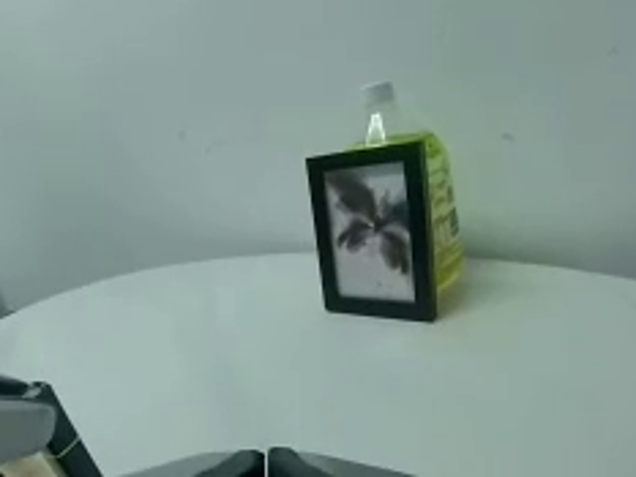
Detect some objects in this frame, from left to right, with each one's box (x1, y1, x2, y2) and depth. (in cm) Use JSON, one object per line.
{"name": "black picture frame", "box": [306, 142, 437, 322], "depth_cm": 32.2}
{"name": "yellow-green bottle", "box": [358, 82, 464, 297], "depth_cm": 37.2}

